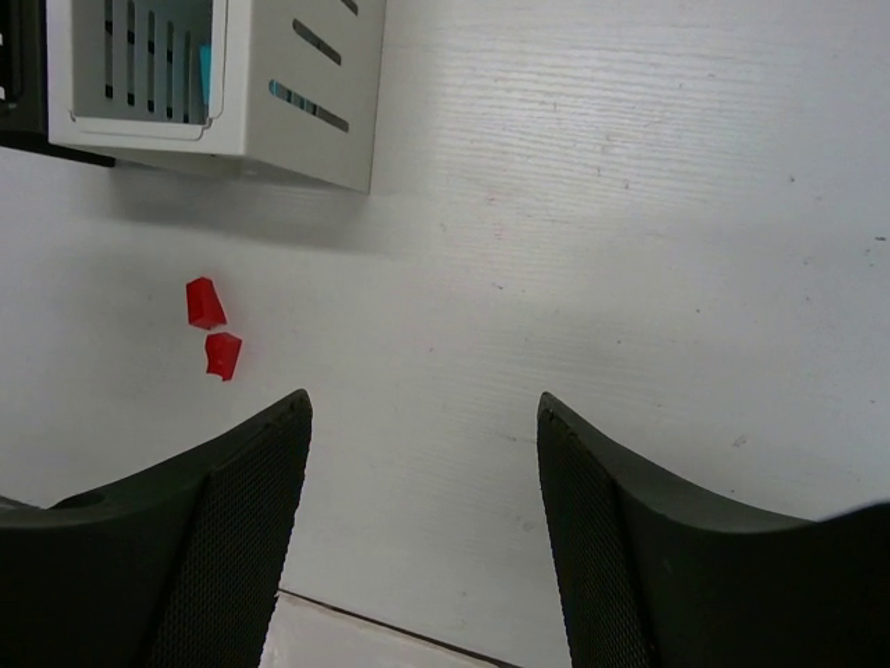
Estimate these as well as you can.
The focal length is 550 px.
1. Is the gripper to the left or right of the white bin at <288, 110> in the image?
right
2. Compared with the small red lego at <224, 347>, is the white bin at <288, 110> farther from the camera or closer to it?
closer
3. Considering only the image's vertical axis, to reach the white bin at <288, 110>, which way does the small red lego at <224, 347> need to move?
up
4. Tell me: right or left, which way does the small red lego at <224, 347> have to move to be centred across the width of the photo?
right
